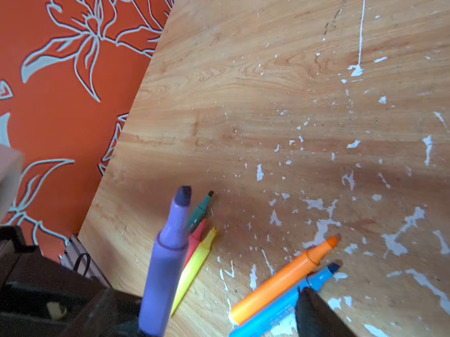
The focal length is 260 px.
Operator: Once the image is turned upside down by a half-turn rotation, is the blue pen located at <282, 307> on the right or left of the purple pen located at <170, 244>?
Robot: left
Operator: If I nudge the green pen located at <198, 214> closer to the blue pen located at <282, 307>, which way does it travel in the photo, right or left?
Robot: right
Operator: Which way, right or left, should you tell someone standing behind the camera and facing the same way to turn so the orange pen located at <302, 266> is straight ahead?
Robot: right
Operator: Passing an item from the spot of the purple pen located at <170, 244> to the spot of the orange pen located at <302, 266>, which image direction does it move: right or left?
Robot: right
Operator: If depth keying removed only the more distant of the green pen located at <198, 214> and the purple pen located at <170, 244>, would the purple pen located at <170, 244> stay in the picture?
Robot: yes
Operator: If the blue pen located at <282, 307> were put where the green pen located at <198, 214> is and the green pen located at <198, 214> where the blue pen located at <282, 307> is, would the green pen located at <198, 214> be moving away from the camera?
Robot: no
